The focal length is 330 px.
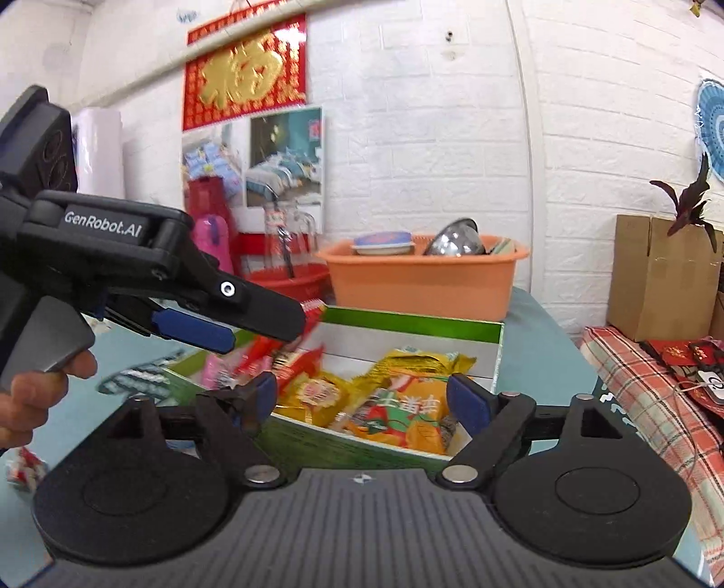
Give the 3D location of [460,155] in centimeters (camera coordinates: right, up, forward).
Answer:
(19.0, 27.1, 60.3)

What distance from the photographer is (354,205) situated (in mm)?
671

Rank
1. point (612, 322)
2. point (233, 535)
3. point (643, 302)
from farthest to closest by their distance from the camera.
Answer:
point (612, 322) → point (643, 302) → point (233, 535)

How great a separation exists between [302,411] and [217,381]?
0.09 meters

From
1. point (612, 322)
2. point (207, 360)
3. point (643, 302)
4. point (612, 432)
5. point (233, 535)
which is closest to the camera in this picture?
point (233, 535)

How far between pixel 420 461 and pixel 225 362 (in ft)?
0.75

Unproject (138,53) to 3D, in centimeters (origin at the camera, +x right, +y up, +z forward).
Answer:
(-67.6, 72.6, 64.5)

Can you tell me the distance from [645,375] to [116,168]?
1.23 meters

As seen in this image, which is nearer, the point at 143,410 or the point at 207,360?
the point at 143,410

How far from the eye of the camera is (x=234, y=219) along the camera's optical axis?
0.71m

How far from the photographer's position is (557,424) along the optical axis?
7.9 centimetres

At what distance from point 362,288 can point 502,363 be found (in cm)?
21.4

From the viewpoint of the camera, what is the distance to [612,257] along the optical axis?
1.919ft

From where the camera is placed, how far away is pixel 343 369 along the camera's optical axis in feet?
1.27

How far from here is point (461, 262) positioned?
15.95 inches

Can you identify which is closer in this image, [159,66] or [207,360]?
[207,360]

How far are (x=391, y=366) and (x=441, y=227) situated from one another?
0.42 meters

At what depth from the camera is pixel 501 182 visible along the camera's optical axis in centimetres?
60.1

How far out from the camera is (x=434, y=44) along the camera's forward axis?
53.8 cm

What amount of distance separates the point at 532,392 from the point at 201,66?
941mm

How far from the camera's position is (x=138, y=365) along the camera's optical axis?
16.41 inches

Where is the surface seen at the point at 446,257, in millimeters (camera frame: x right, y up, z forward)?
(103, 46, 408)

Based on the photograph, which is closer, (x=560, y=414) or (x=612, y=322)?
(x=560, y=414)
